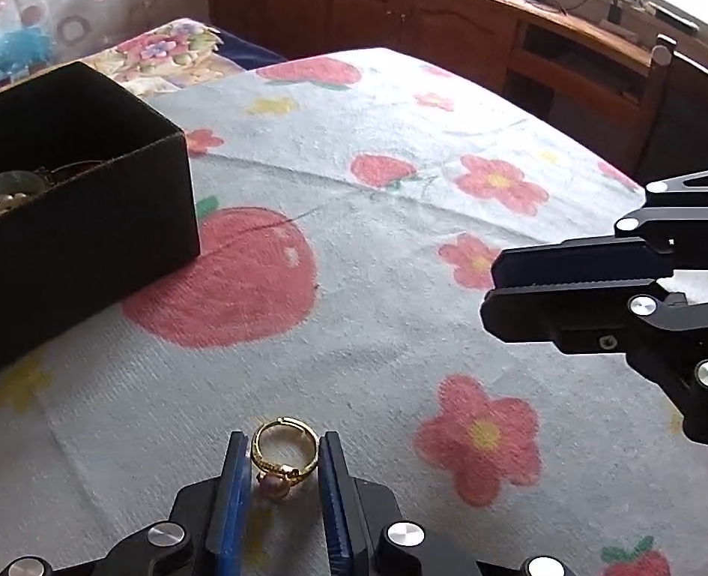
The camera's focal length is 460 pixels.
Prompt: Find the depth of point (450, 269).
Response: approx. 19.1 centimetres

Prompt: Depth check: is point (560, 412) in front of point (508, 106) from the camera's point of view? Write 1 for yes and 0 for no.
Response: 1

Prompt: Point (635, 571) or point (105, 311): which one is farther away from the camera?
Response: point (105, 311)

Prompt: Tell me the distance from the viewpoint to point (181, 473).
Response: approx. 11.8 centimetres

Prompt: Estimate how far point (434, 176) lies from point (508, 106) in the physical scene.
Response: approx. 15.0 centimetres

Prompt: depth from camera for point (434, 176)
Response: approx. 24.0 centimetres

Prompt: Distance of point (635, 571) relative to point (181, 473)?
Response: approx. 15.1 centimetres

